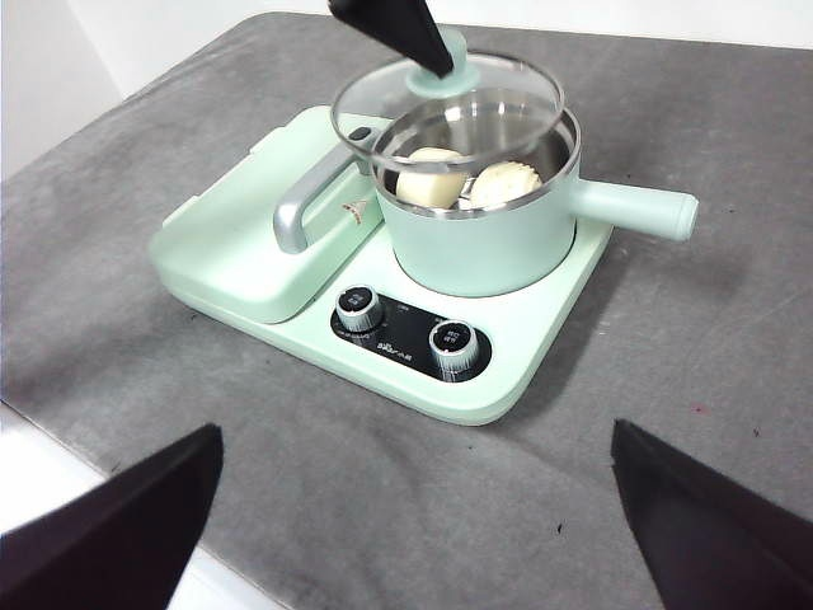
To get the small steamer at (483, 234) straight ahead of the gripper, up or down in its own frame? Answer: Down.
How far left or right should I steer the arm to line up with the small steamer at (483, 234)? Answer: Right 45 mm.
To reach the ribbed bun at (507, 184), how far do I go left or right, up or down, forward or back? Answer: Right 66 mm, then up 2 mm, then forward 314 mm.
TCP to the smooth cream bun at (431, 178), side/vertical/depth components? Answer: Right 11 mm, then up 3 mm, then forward 338 mm.
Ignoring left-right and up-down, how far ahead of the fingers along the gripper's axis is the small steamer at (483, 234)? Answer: Approx. 279 mm.
